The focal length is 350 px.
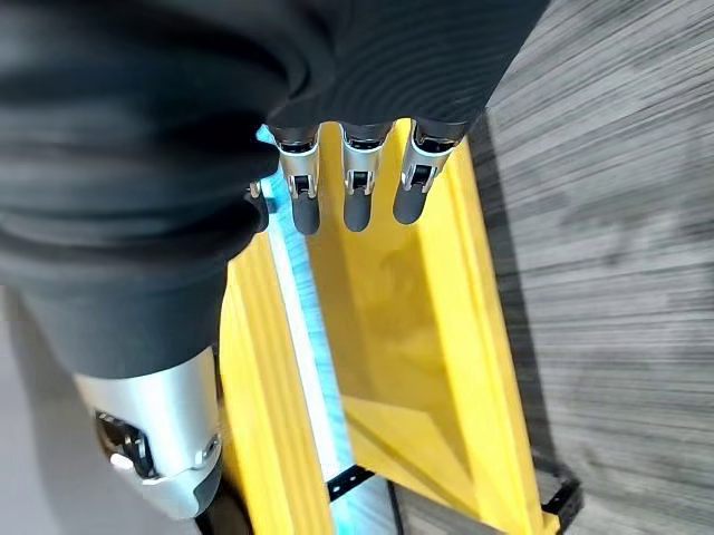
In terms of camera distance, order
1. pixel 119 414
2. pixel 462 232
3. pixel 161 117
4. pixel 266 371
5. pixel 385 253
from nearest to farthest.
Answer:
pixel 161 117 → pixel 119 414 → pixel 266 371 → pixel 462 232 → pixel 385 253

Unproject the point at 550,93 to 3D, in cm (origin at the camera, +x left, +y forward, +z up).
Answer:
(-30.6, 51.2, 27.9)

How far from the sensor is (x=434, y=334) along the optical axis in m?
0.57

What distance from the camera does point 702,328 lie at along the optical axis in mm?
452

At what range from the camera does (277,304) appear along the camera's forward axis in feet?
0.85

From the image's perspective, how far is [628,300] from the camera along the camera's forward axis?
50.6cm

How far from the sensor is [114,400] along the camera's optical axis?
0.223ft

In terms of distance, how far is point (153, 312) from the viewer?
59 mm

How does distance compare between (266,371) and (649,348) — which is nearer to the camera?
(266,371)

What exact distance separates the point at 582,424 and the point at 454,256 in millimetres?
372

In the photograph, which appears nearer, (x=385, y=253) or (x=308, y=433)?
(x=308, y=433)

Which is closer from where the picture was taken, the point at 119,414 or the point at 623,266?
the point at 119,414

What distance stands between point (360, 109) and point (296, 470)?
0.845 ft

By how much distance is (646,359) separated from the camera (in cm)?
50.5

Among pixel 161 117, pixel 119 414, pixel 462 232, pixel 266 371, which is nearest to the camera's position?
pixel 161 117

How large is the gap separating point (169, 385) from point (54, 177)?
4.2cm

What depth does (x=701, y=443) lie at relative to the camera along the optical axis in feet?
1.55

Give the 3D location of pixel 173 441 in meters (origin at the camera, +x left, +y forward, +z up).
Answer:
(0.035, 0.075, -0.033)

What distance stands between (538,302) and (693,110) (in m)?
0.32

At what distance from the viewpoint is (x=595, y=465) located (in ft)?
1.92

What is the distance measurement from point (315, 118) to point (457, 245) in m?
0.44

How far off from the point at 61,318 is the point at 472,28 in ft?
0.28

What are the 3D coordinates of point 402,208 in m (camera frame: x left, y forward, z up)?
(-0.029, 0.166, 0.036)
